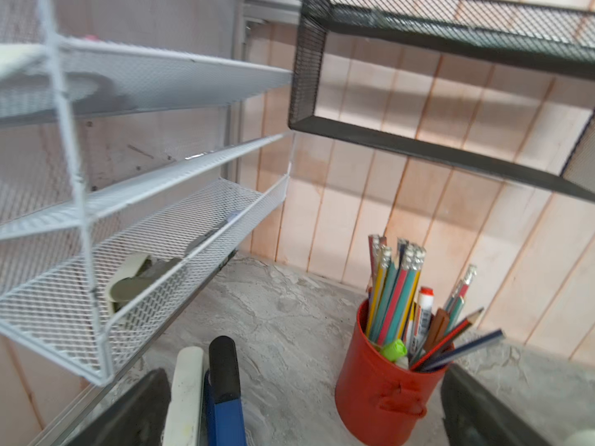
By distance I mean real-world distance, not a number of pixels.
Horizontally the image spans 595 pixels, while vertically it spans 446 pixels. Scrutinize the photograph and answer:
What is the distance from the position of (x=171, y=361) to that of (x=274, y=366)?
4.72 inches

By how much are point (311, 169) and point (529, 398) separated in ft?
1.359

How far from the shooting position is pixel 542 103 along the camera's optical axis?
13.48 inches

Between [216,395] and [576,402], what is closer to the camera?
[216,395]

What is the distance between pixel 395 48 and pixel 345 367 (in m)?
0.371

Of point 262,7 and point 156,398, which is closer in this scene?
point 156,398

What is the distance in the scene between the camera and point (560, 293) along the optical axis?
0.414 m

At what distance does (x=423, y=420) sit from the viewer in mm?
312

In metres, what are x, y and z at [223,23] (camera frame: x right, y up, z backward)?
(-0.104, 0.263, -0.392)

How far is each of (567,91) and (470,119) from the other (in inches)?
4.34

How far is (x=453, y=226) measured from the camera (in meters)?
0.420

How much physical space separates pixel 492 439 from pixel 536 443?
0.010m

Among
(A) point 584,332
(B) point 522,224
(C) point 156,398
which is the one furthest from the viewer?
(A) point 584,332

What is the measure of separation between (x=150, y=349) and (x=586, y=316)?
62.1cm

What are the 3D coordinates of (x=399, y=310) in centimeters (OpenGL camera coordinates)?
(9.4, -7.5, -25.5)

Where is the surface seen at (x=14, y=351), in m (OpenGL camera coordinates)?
(-0.256, -0.109, -0.259)

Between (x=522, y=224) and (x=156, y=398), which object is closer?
(x=156, y=398)

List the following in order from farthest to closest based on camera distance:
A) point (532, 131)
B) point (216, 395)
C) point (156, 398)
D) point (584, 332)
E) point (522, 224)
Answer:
point (584, 332), point (522, 224), point (532, 131), point (216, 395), point (156, 398)

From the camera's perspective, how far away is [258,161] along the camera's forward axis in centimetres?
46.3

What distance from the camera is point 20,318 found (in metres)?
0.191

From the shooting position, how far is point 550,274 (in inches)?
16.07

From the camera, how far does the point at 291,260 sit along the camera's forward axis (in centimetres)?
51.1

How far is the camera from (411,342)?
0.264 metres
